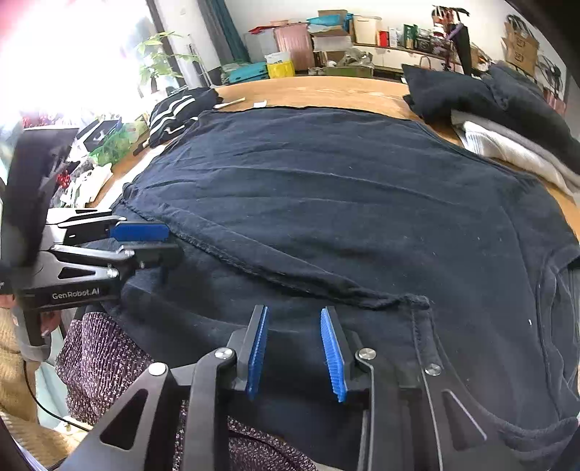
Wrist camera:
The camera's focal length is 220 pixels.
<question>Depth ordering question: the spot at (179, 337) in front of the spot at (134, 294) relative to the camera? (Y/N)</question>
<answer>Y</answer>
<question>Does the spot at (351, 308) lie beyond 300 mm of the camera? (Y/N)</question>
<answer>N</answer>
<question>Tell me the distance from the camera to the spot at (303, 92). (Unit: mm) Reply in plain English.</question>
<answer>From where the picture was taken, the spot at (303, 92) is about 401 mm away.</answer>
